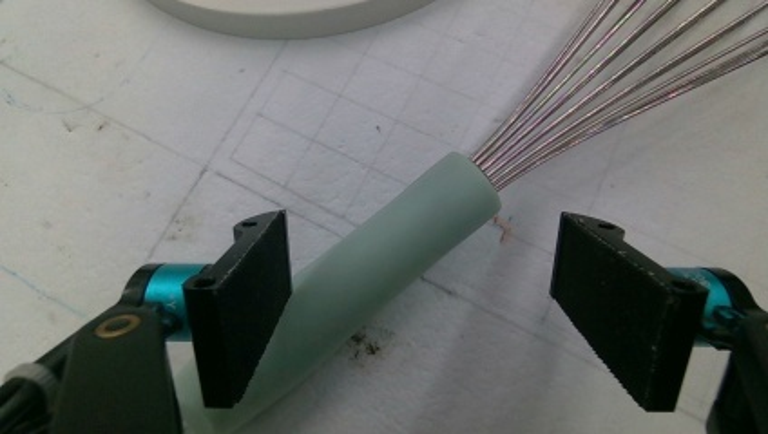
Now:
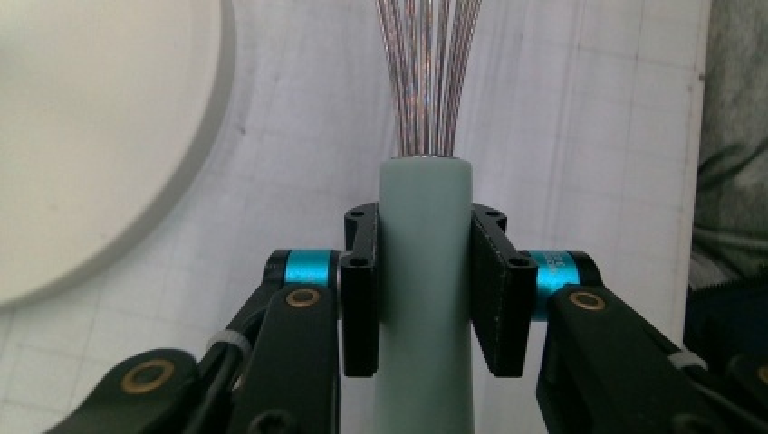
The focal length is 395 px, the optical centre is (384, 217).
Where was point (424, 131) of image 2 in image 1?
moved
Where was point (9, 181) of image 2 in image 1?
out of view
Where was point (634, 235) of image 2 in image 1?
out of view
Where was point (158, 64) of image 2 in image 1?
out of view
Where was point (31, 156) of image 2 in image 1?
out of view
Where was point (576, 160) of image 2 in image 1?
out of view
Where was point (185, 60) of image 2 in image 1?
out of view
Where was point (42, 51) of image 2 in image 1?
out of view
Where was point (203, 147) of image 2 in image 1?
out of view
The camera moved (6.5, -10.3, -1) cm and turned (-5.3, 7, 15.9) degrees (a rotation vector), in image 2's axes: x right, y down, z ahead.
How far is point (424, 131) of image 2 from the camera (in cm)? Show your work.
Same point in image 1: it moved, so can't triangulate
Estimated depth ~ 9.1 cm
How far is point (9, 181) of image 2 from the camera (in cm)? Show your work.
Same point in image 1: out of view, so can't triangulate
Estimated depth ~ 14.4 cm
